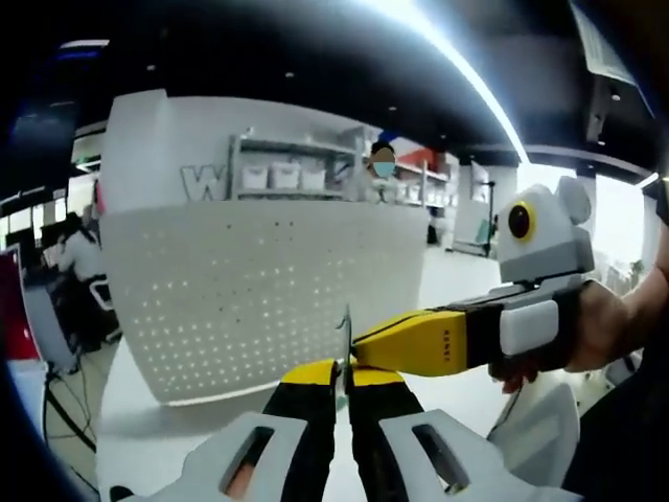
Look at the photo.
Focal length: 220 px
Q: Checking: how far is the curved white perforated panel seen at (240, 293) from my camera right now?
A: That's 33.3cm.
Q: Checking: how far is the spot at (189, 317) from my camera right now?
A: That's 28.8cm.
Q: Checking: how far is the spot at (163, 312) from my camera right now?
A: That's 26.0cm.
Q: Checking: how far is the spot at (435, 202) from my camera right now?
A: That's 417.7cm.
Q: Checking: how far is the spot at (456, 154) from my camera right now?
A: That's 421.3cm.
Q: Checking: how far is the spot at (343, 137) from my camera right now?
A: That's 300.1cm.
